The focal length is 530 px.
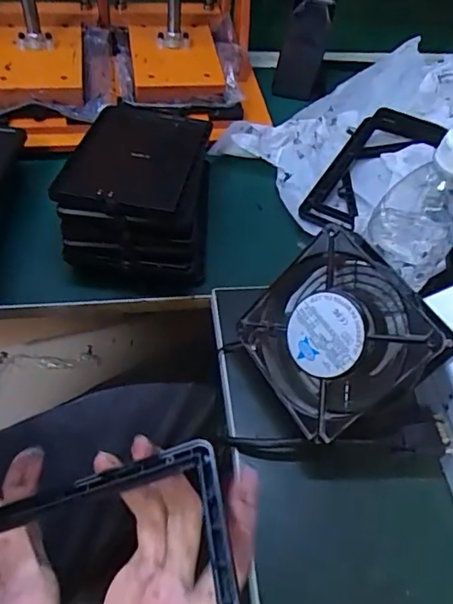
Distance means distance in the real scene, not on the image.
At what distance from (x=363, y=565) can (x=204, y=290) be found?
0.834 ft

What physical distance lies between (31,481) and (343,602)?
0.708 ft

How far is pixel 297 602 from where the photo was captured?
34.4cm

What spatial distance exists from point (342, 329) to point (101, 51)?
47.5 cm

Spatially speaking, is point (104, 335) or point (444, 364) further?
point (104, 335)

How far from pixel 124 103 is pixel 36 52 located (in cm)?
11.7

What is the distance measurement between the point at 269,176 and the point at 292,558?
39.3 cm

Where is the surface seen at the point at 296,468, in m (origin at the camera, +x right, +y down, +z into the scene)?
(0.051, 0.122, 0.394)

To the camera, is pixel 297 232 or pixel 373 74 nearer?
pixel 297 232

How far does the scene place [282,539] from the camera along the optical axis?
0.366 m

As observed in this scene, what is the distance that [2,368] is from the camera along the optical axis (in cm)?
124.3

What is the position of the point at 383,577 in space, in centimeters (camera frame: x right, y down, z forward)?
(10.3, 18.1, 35.8)

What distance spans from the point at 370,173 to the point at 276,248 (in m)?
0.148

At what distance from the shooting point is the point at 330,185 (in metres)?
0.569

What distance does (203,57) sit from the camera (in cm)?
62.4

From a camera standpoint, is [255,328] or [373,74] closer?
[255,328]

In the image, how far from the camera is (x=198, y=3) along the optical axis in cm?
68.8

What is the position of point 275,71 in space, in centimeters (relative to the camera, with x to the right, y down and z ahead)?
(7.3, -33.9, 76.9)

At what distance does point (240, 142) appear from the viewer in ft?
1.904

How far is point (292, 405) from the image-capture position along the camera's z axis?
1.312 ft

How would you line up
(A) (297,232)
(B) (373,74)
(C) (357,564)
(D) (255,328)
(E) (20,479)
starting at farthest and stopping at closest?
(B) (373,74) > (A) (297,232) > (D) (255,328) > (C) (357,564) > (E) (20,479)

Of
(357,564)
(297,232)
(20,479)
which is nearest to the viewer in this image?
(20,479)

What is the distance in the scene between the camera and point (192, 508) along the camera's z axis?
275 millimetres
